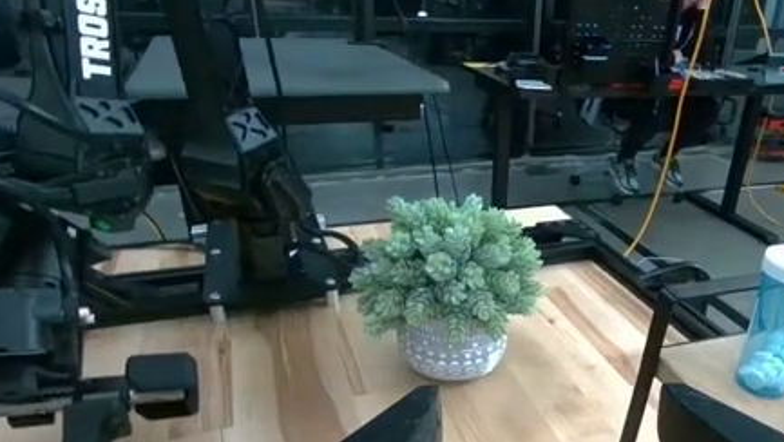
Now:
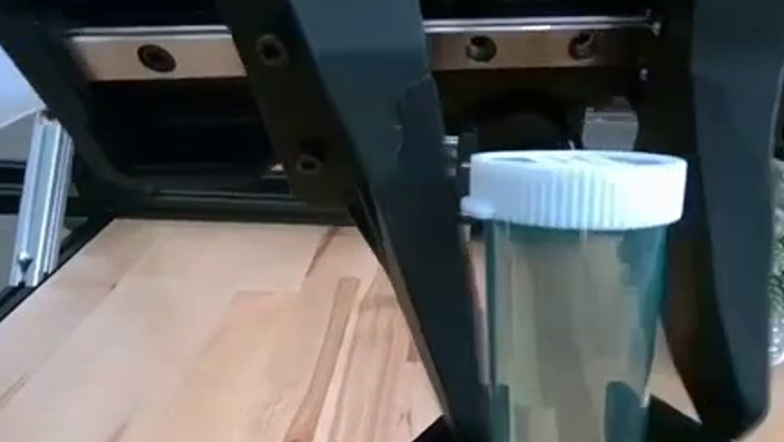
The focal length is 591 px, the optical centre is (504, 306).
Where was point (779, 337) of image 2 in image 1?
[480, 350]
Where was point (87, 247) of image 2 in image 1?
out of view
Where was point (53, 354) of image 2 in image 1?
out of view
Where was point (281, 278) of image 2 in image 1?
hidden
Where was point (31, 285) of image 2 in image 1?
out of view
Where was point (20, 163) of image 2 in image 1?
out of view
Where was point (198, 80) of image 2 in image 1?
out of view
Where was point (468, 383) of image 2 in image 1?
moved
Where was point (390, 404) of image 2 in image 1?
out of view
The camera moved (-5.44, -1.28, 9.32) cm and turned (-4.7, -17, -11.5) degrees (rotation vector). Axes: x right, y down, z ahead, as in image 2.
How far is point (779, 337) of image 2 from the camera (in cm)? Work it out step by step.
Same point in image 1: (480, 350)
Lens distortion: small
Corrected for the turn = (480, 350) rotated by (4.7, 17, 11.5) degrees = (654, 314)
Parallax in x = 654 - 779 = -125 px
Pixels from centre = 654 - 504 = 150 px
Depth = (focal length * move right - pixels from centre * move ahead) / parallax = (591 * (-5.44) - 150 * 9.32) / (-125) = (-3215.04 - 1398) / (-125) = -4613.04 / (-125) = 36.9 cm
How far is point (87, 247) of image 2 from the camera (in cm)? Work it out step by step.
Same point in image 1: out of view, so can't triangulate
Estimated depth ≈ 46.3 cm
